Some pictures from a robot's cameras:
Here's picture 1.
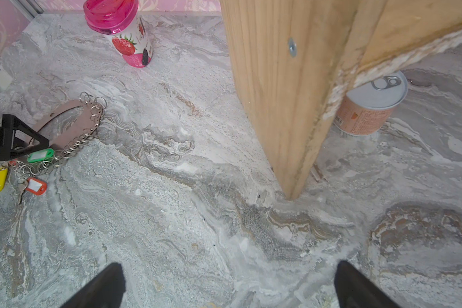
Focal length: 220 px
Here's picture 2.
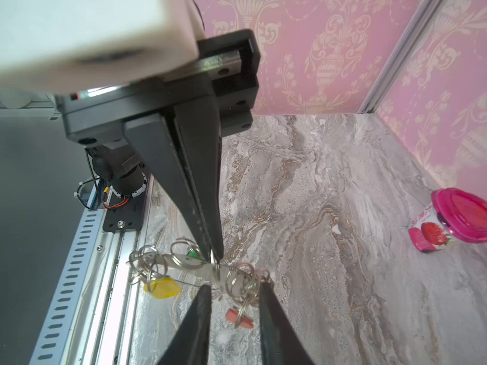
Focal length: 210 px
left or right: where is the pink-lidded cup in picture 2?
right

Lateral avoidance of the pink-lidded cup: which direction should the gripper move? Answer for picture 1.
right

